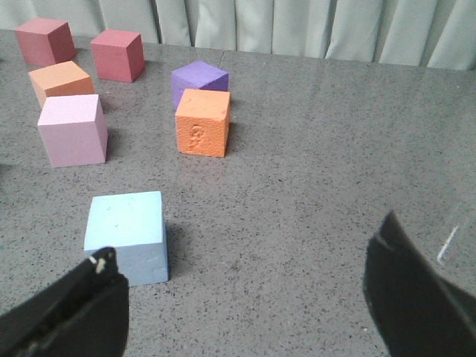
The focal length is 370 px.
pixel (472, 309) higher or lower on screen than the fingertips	lower
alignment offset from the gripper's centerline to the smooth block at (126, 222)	left 3.8 inches / down 3.1 inches
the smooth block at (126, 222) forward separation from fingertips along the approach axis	6.9 inches
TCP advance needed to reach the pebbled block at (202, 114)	12.9 inches
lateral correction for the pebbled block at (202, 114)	left
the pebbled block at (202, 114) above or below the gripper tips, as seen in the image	above
